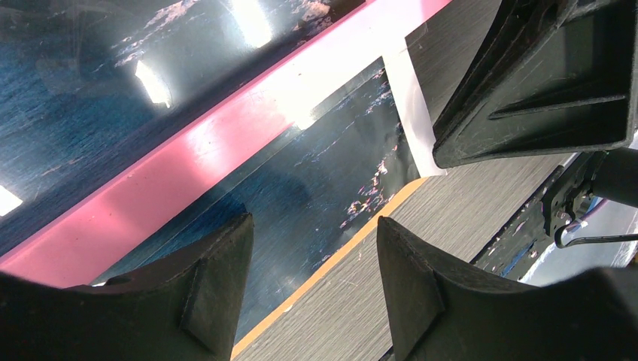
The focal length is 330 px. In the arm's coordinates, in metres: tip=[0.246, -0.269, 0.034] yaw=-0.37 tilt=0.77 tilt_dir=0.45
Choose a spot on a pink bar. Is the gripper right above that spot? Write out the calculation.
Pink bar: pixel (71, 251)
Spot straight below the gripper: (294, 208)
Offset right in the image ≈ -0.087 m
Offset up in the image ≈ 0.015 m (as if seen from straight overhead; perspective puts the point's pixel below the landing spot)
Image right, in the arm's axes = (cos(yaw), sin(yaw)) = (cos(-0.37), sin(-0.37)) = (0.932, -0.362)
Image up, in the arm's axes = (-sin(yaw), cos(yaw)) = (0.362, 0.932)
Move = offset right × image right + offset up × image up = -0.087 × (0.932, -0.362) + 0.015 × (0.362, 0.932) = (-0.076, 0.045) m
Target = tip + move = (0.246, -0.269) + (-0.076, 0.045) = (0.170, -0.224) m
Distance to move = √((-0.076)² + 0.045²) = 0.088 m
Lined up (within 0.02 m)? 0.088 ≥ 0.02, so no
